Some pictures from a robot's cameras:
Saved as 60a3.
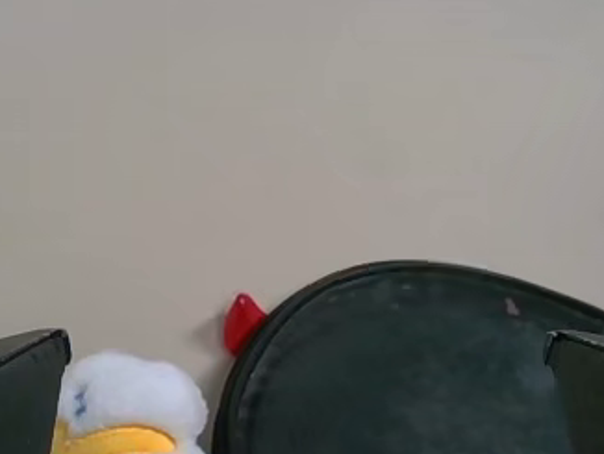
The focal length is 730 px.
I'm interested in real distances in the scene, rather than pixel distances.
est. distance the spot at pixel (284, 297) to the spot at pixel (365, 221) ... 68 millimeters.
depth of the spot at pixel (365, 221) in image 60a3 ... 341 millimeters.
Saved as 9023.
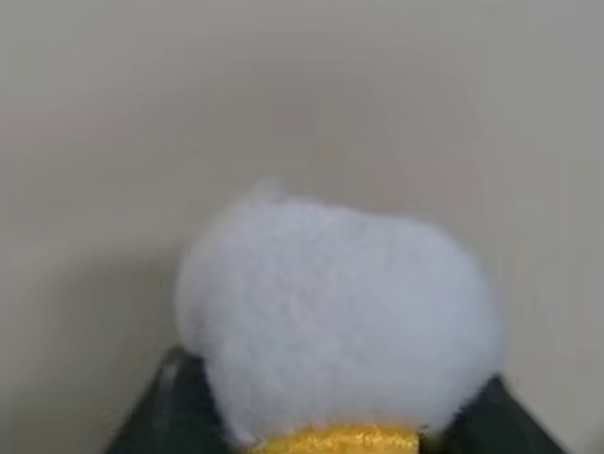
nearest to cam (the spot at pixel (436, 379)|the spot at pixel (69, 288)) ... The spot at pixel (436, 379).
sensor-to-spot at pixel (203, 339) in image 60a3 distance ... 267 millimeters.
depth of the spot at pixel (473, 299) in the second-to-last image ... 275 millimeters.
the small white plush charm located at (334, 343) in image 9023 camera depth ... 72 millimeters.
